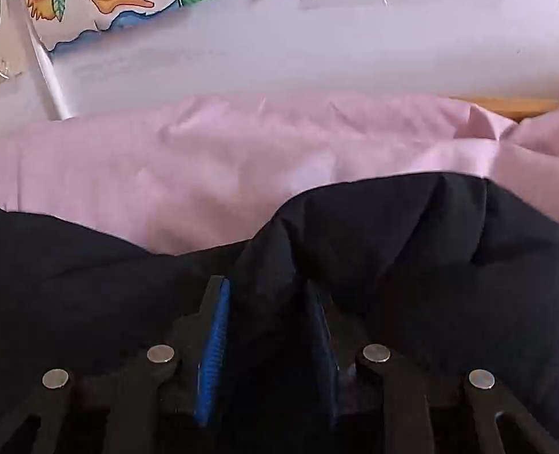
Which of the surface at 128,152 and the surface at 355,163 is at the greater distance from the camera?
the surface at 128,152
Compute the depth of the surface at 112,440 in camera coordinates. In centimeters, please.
5.1 centimeters
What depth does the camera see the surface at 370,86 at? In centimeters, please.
27.1 centimeters
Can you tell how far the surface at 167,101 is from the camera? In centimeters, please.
32.0 centimeters
